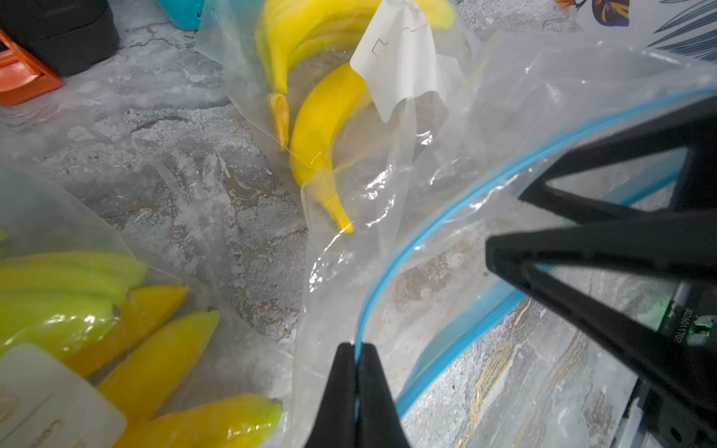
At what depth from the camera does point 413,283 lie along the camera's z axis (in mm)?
223

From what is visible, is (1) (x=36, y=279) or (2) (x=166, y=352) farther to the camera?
(2) (x=166, y=352)

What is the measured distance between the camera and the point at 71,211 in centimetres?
18.4

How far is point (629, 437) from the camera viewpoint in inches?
9.18

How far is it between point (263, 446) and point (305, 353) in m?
0.053

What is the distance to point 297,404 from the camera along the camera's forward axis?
18.8 cm

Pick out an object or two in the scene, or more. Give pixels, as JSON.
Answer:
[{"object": "clear zip-top bag", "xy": [503, 121]}]

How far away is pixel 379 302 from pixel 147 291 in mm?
150

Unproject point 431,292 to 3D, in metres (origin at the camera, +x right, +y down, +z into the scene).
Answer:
(0.059, 0.051, 0.225)

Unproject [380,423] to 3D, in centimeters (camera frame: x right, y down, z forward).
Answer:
(0.5, 4.2, 6.5)

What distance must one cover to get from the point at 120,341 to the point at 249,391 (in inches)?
3.04

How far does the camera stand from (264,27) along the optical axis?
7.62 inches

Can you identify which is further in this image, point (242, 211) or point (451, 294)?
point (451, 294)

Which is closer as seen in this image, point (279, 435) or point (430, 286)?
point (279, 435)

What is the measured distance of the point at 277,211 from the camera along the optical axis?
21.3cm

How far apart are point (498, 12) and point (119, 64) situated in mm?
410

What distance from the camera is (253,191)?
213 mm

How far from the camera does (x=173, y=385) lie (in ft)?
0.513
